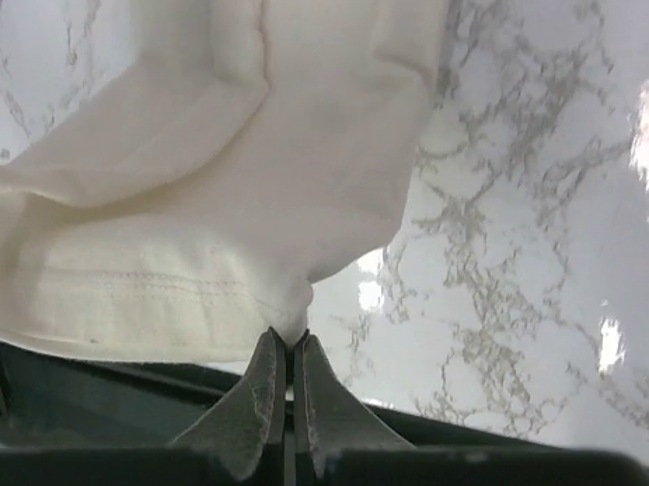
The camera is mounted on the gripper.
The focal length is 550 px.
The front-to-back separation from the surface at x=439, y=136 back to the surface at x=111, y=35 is 5.7 cm.
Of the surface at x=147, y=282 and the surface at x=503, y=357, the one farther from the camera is the surface at x=503, y=357.
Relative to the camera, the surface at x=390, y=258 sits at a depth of 28.2 cm.
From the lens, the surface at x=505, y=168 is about 24.5 cm away.
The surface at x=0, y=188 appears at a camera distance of 15.3 cm.
